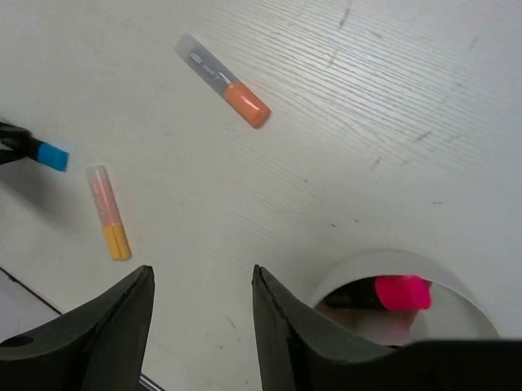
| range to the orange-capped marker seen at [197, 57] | 37.0 cm. |
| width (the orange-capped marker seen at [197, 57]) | 2.3 cm. |
